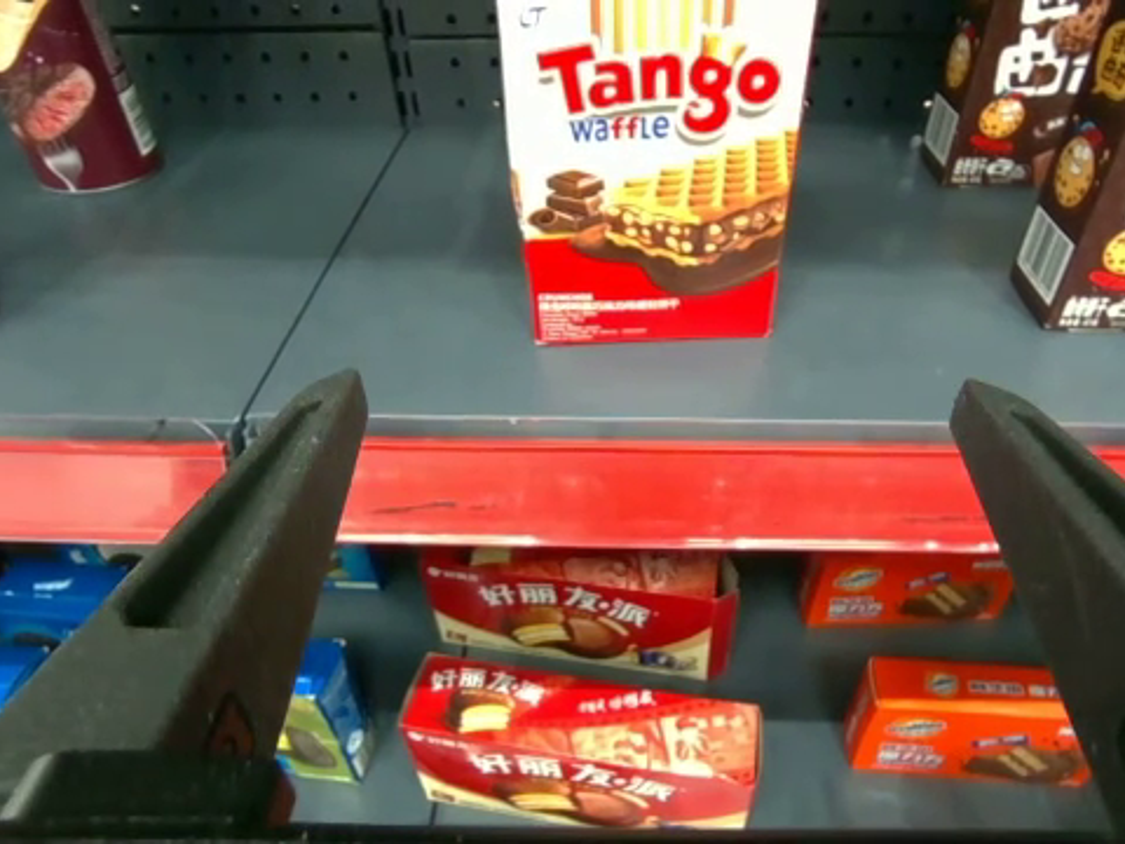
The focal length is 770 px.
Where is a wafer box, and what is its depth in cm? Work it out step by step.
Pixel: (662, 165)
Endpoints: (512, 173), (793, 173)
Span in pixels = 793 - 512 = 281 px
Real span ≈ 10.9 cm
Depth = focal length × real span / span in pixels = 770 × 10.9 / 281 = 29.9 cm
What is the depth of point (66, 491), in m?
0.30
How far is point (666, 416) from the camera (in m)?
0.30
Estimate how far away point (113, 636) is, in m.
0.07
